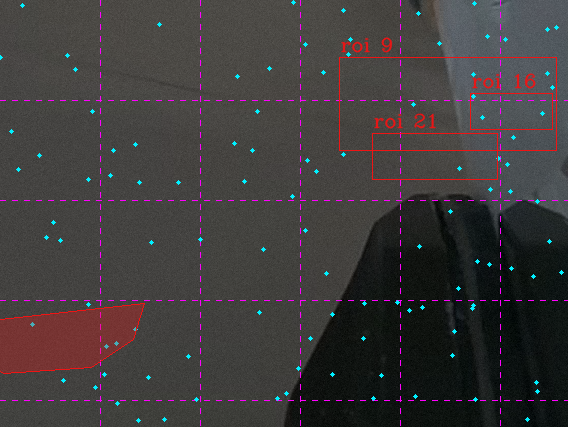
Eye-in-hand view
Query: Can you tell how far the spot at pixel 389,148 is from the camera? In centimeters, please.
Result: 12.4 cm
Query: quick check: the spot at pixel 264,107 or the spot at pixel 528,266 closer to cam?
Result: the spot at pixel 528,266
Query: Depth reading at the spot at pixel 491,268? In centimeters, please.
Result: 7.2 cm
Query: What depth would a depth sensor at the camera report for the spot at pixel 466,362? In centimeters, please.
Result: 6.3 cm
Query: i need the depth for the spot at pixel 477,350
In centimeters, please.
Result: 6.4 cm
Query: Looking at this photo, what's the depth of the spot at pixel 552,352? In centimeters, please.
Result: 6.2 cm
